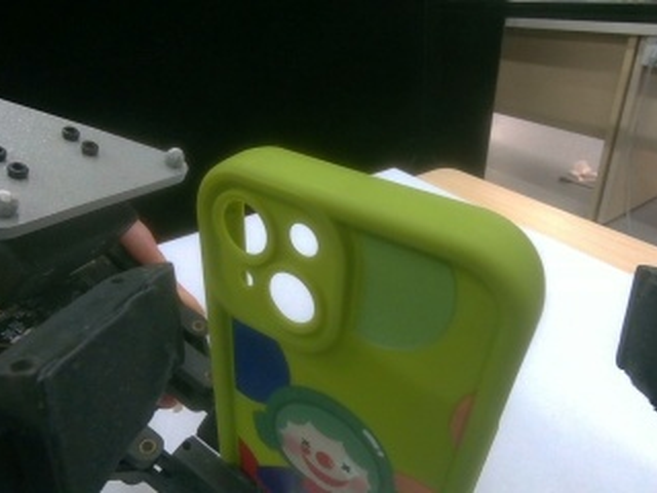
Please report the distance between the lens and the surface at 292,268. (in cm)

8.0

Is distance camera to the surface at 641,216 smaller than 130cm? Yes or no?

No

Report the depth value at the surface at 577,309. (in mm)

333

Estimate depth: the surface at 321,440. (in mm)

99

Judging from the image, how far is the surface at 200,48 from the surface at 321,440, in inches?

40.0

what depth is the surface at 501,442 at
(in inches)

9.7

